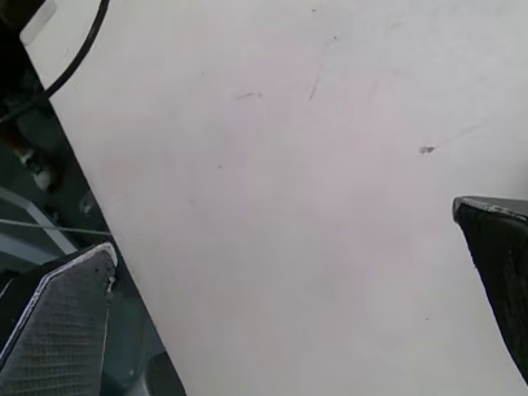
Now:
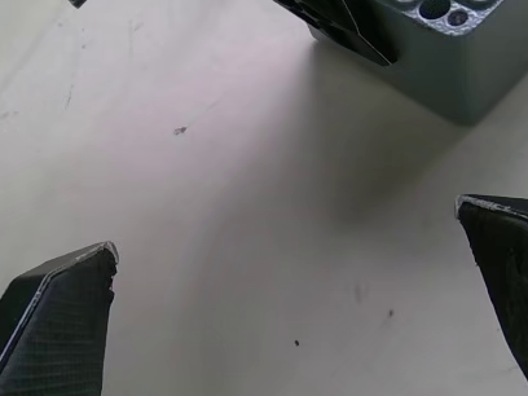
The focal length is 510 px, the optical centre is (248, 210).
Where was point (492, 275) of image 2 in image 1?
on the gripper
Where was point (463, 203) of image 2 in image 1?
on the gripper
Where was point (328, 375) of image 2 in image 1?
out of view
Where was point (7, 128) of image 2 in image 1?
[250, 129]
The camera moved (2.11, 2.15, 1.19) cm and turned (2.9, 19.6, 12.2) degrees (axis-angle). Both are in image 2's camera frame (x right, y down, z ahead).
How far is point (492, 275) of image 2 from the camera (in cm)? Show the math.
Same point in image 1: it moves with the camera, so can't triangulate
Estimated depth ≈ 9.2 cm
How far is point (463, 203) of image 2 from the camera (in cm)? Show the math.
Same point in image 1: it moves with the camera, so can't triangulate
Estimated depth ≈ 10.4 cm
